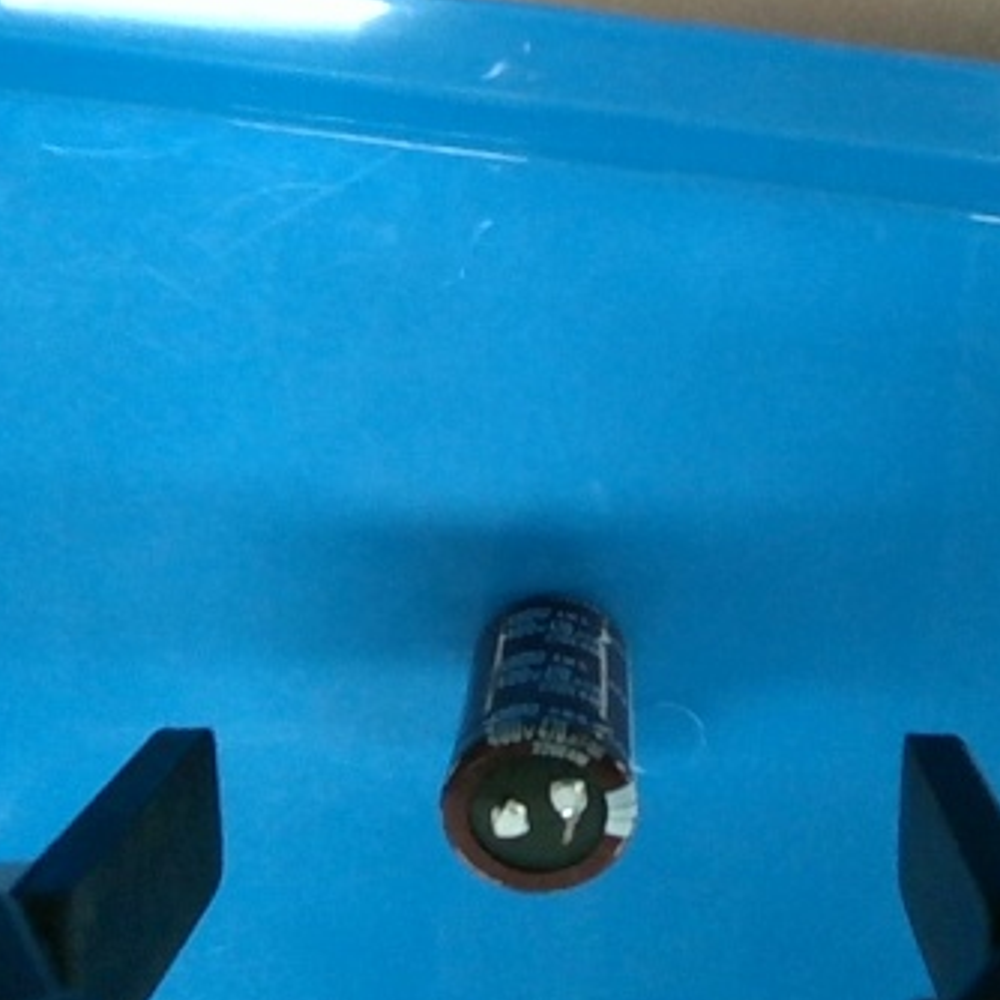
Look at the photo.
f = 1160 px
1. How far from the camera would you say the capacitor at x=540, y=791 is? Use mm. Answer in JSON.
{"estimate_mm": 177}
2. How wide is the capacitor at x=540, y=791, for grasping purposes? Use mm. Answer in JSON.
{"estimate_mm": 26}
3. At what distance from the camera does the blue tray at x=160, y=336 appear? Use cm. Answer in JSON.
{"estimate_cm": 20.5}
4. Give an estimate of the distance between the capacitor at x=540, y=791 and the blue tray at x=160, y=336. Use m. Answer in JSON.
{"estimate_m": 0.103}
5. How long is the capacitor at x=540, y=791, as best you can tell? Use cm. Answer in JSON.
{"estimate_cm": 5.2}
